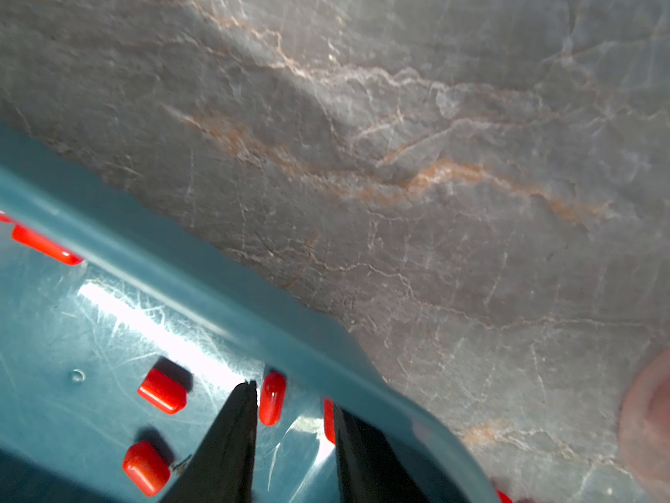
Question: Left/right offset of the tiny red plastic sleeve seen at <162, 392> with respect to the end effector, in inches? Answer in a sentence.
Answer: Seen from the wrist camera, the tiny red plastic sleeve seen at <162, 392> is offset from the fingertips by 2.0 in to the left.

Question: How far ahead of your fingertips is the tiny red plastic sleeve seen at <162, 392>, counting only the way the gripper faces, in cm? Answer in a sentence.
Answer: The approach-axis offset between the TCP and the tiny red plastic sleeve seen at <162, 392> is 0.9 cm.

